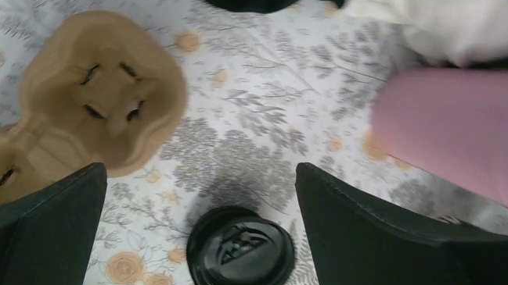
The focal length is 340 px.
Say whether the arm needs to shift left or right to align with the lone round black lid.
Right
How far past the fingertips, in the pointing direction, is the lone round black lid?
Around 2.6 cm
Find the left/right offset of the pink cup relative to the tips of the gripper.
Right 19.6 cm
Along the approach axis, how far is the pink cup ahead of the jaws?
Around 8.0 cm
In which lateral direction, left or right, does the tan moulded cardboard cup carrier sit relative to the gripper?
Left
